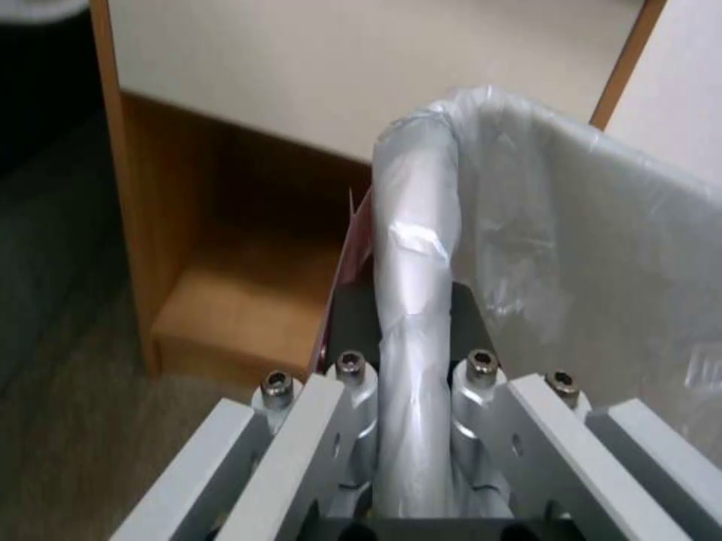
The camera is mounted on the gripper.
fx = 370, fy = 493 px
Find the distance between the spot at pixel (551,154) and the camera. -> 5.2 inches
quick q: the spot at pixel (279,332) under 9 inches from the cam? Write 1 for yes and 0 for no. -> 0
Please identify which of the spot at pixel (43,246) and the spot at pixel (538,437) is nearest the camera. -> the spot at pixel (538,437)
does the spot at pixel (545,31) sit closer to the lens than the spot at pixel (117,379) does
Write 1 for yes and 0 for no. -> 1
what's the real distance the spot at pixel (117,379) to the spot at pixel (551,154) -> 20.0 inches
